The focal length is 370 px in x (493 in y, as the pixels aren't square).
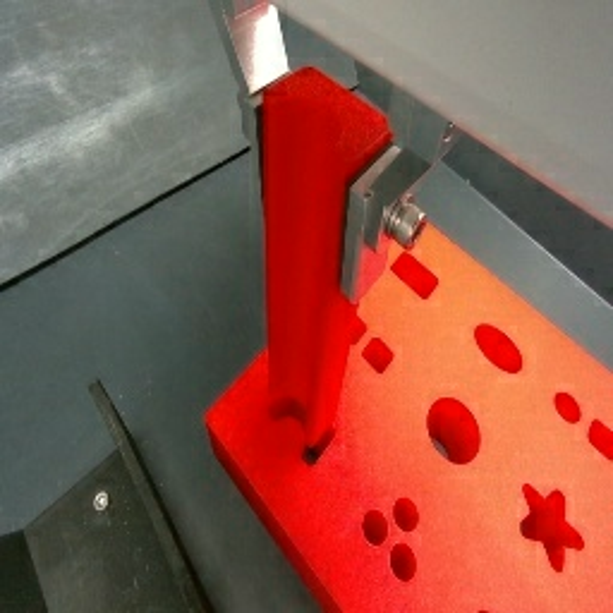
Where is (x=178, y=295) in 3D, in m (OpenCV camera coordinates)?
(-0.112, -0.007, 0.346)

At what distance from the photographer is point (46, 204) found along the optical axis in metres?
0.345

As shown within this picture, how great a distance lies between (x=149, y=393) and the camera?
0.300 meters

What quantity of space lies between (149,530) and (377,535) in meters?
0.150

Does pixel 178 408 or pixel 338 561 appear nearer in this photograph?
pixel 338 561

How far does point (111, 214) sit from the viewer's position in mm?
371

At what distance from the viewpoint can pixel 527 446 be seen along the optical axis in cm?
24.7

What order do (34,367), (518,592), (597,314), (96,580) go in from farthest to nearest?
(597,314)
(34,367)
(96,580)
(518,592)

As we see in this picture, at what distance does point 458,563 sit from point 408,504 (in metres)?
0.035

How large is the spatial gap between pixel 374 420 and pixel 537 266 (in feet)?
0.852

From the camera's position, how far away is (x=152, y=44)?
0.387 meters

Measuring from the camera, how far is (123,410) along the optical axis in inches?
11.54

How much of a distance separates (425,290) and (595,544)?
0.162m

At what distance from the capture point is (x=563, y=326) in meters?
0.356

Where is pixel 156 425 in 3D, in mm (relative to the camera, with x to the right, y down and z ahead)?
(-111, 69, 289)

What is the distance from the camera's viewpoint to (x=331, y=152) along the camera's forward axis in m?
0.118

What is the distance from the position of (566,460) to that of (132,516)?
0.291 metres

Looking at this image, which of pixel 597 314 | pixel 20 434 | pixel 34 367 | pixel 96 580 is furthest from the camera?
pixel 597 314

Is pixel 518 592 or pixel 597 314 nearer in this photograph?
pixel 518 592

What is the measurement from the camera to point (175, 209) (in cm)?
39.5

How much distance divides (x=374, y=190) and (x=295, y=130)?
34 millimetres

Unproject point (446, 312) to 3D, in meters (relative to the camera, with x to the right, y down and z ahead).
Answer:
(0.115, 0.004, 0.293)

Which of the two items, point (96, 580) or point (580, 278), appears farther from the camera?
point (580, 278)
